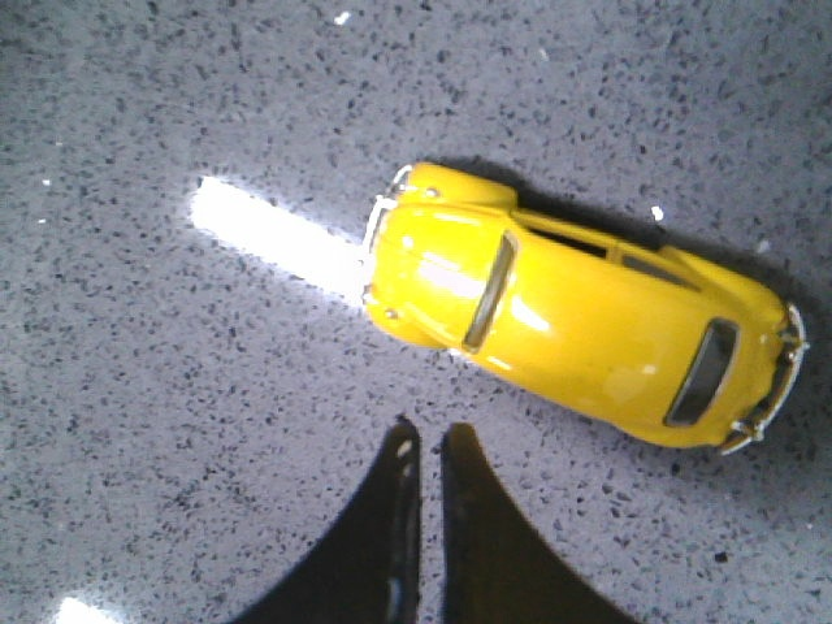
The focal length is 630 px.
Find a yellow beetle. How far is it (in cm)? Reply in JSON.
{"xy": [666, 345], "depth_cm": 14.1}
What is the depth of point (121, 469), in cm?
22.6
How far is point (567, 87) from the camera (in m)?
0.172
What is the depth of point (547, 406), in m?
0.185
